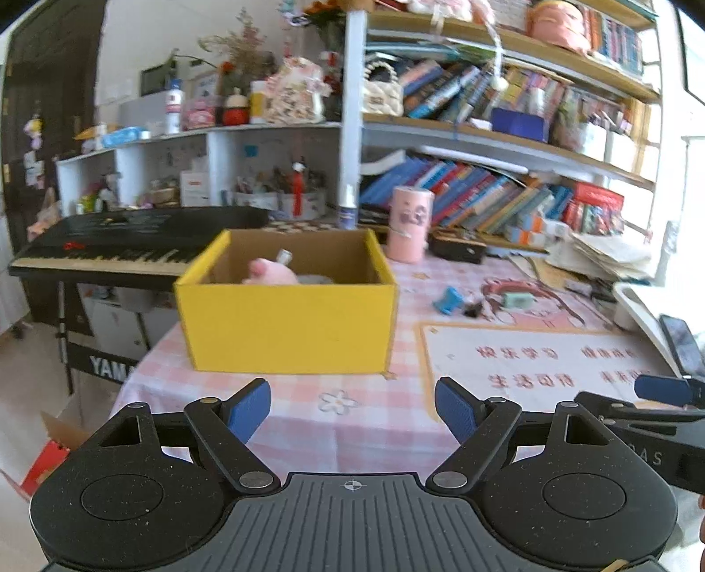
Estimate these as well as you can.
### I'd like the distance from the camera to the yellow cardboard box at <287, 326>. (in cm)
33.7 cm

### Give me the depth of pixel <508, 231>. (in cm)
82.7 cm

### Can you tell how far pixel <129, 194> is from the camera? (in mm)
927 mm

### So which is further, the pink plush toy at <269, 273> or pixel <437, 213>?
Pixel <437, 213>

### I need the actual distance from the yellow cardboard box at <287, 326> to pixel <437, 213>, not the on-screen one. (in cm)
64.3 cm

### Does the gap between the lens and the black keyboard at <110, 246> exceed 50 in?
No

